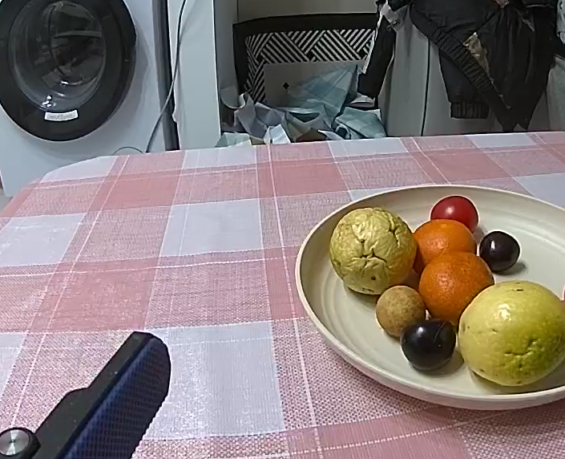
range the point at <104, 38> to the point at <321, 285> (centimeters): 111
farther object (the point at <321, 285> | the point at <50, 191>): point at <50, 191>
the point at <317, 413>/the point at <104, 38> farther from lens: point at <104, 38>
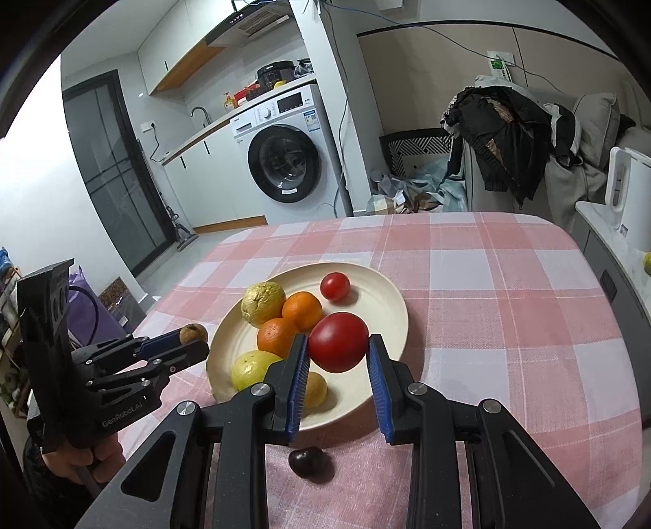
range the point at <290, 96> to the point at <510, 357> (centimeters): 133
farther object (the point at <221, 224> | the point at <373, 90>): point at <221, 224>
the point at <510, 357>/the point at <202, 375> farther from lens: point at <202, 375>
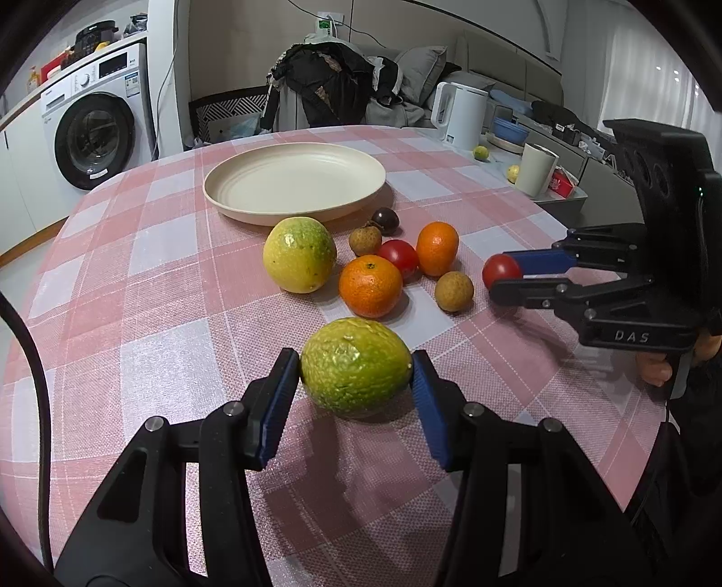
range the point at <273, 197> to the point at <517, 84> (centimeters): 279
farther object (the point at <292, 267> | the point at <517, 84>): point at <517, 84>
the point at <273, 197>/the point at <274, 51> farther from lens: point at <274, 51>
